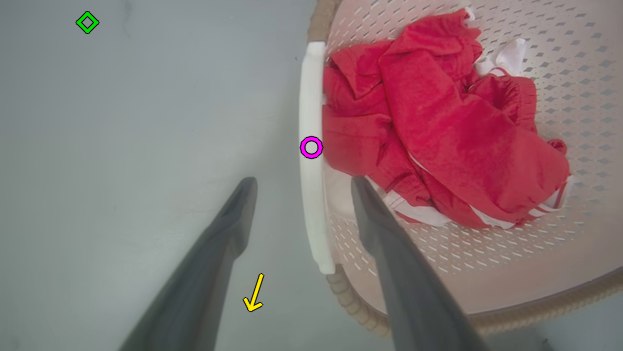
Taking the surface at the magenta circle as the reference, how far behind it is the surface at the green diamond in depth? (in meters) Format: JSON {"answer_m": 0.131}
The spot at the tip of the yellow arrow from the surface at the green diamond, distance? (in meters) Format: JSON {"answer_m": 0.402}
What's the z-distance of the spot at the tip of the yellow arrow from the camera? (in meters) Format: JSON {"answer_m": 0.320}
